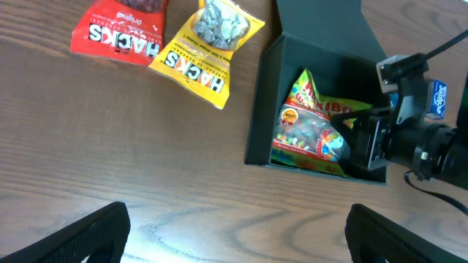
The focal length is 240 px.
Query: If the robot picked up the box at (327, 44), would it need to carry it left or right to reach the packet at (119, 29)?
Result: left
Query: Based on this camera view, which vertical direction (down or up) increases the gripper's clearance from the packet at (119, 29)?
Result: down
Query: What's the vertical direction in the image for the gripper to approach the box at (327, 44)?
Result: up
